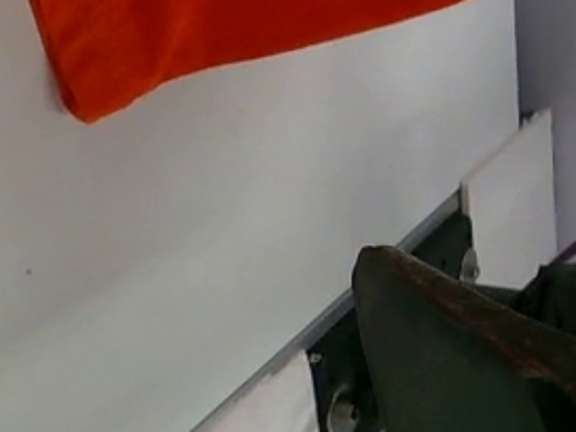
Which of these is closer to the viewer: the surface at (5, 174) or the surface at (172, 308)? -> The surface at (5, 174), it seems.
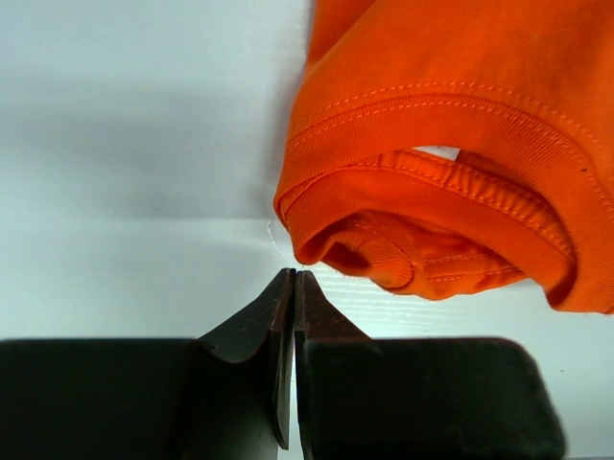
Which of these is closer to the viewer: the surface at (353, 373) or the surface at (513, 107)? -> The surface at (353, 373), it seems.
